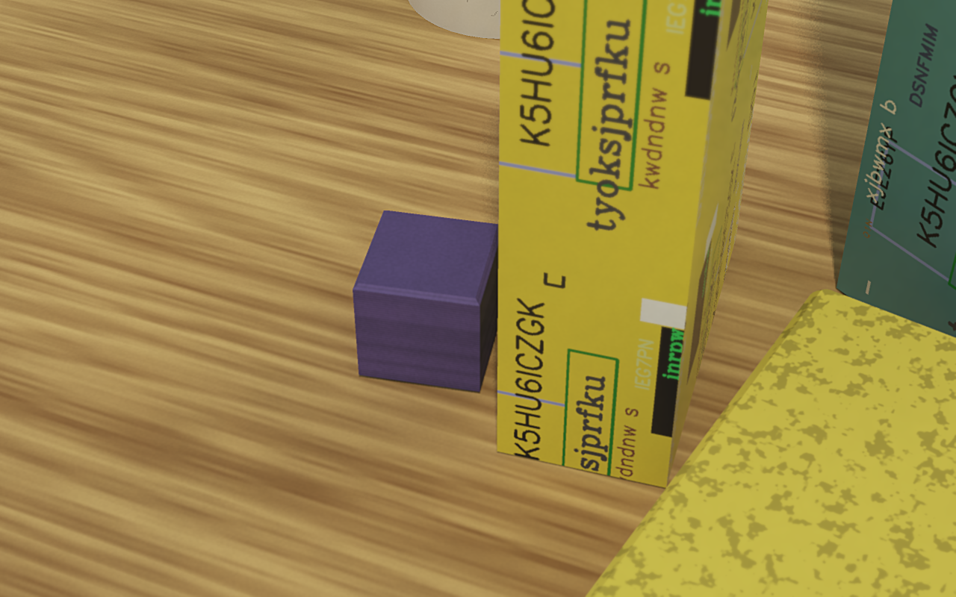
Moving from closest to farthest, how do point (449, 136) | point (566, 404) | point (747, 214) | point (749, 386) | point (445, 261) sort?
point (749, 386) < point (566, 404) < point (445, 261) < point (747, 214) < point (449, 136)

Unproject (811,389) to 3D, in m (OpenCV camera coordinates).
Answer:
(0.063, 0.017, 0.298)

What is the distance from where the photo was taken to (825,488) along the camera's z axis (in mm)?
280

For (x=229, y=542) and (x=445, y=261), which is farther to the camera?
(x=445, y=261)

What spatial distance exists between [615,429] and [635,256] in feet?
0.15

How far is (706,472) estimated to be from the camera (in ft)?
0.93

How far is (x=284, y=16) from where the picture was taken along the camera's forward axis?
18.37 inches

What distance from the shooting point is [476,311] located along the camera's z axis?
33.2 cm

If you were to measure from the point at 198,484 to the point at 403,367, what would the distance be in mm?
51

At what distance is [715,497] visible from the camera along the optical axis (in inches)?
10.95

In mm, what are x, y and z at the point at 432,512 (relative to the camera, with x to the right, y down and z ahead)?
(-9, 44, 323)

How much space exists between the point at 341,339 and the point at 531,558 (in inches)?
3.00

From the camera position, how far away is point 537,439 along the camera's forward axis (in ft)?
1.08

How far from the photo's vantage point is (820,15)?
1.529 ft

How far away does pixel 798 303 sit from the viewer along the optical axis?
14.60 inches

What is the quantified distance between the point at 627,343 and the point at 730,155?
0.05 metres
